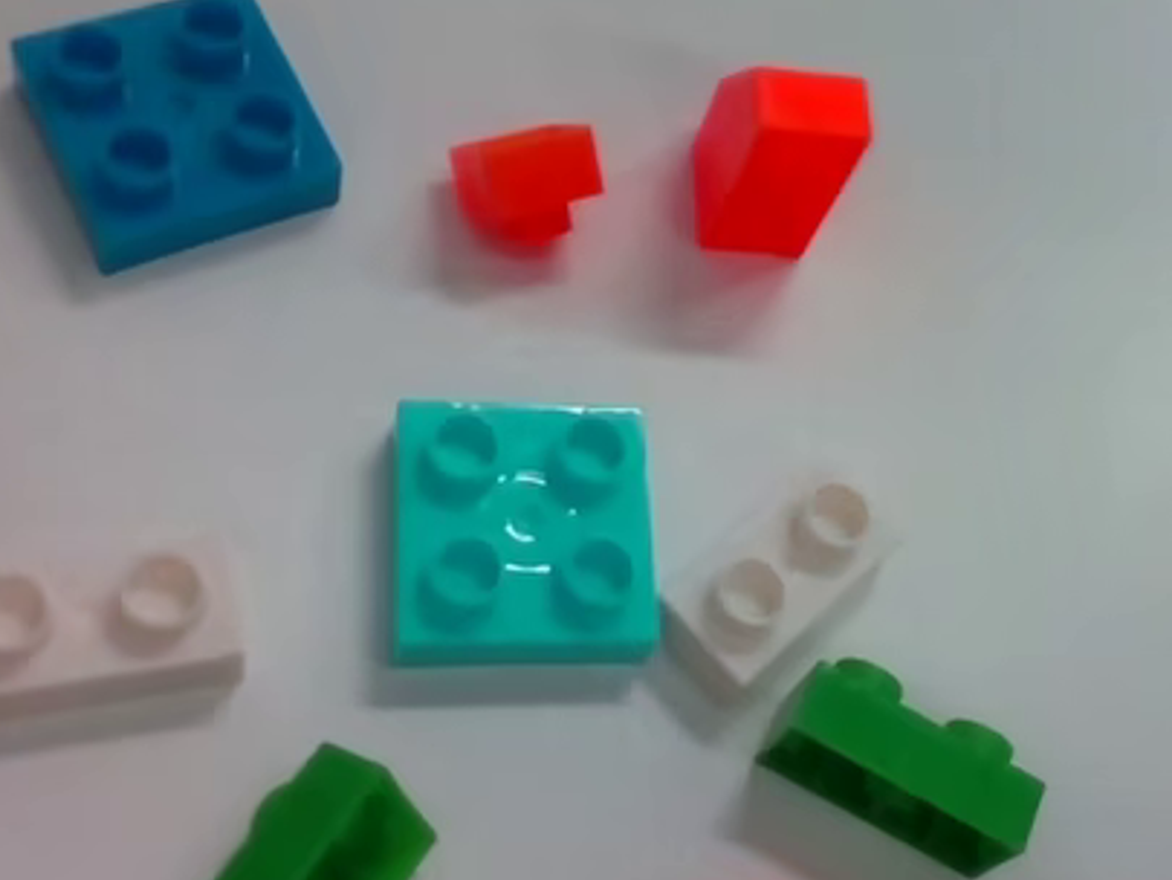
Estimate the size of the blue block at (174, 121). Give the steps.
Actual size ≈ 3.2 cm
Endpoints: (53, 159), (297, 84)
Apparent size = √((297 - 53)² + (159 - 84)²) = 255 px
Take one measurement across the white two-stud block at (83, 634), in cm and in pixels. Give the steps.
Actual size ≈ 1.4 cm
Endpoints: (75, 575), (93, 704)
Apparent size = √((93 - 75)² + (704 - 575)²) = 130 px
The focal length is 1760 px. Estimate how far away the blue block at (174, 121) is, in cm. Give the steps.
Distance from the camera = focal length × actual size / apparent size = 1760 × 3.2 / 255 = 22.1 cm
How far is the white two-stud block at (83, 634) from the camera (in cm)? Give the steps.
Distance from the camera = focal length × actual size / apparent size = 1760 × 1.4 / 130 = 19.0 cm
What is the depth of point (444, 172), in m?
0.243
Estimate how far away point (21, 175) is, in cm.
22.6
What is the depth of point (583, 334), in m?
0.238
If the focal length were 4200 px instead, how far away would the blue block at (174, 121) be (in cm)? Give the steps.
Distance from the camera = focal length × actual size / apparent size = 4200 × 3.2 / 255 = 52.7 cm
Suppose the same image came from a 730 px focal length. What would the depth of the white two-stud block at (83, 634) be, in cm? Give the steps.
Distance from the camera = focal length × actual size / apparent size = 730 × 1.4 / 130 = 7.9 cm
